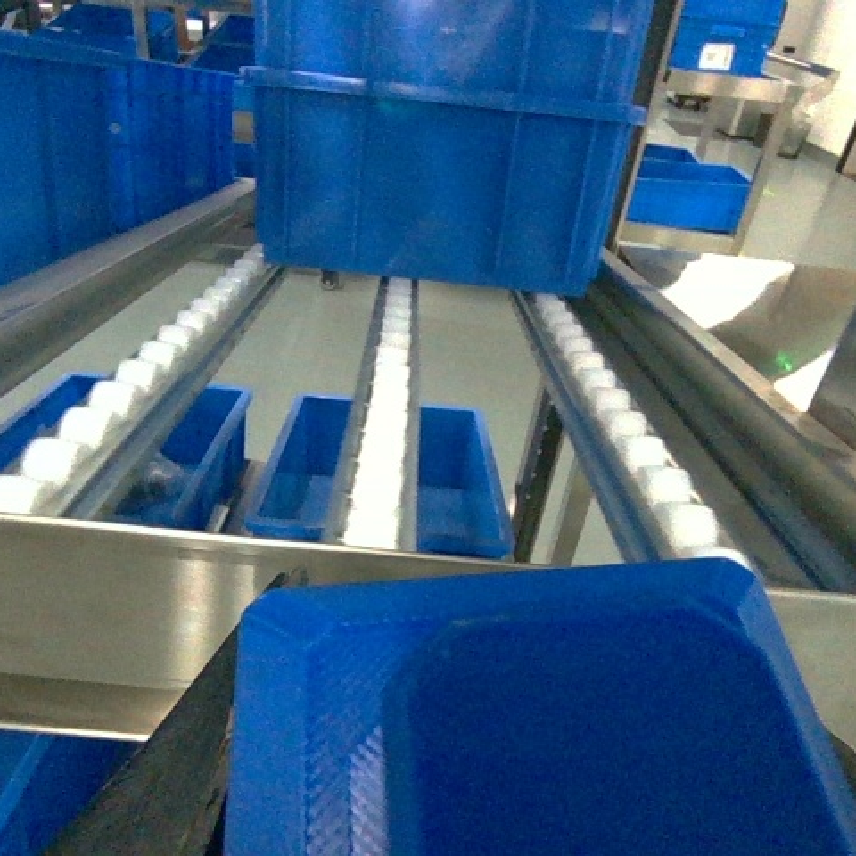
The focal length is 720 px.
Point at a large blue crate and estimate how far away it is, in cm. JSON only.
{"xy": [439, 141], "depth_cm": 62.3}
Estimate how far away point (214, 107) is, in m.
0.911
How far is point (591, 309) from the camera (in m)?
0.715
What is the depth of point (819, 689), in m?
0.260
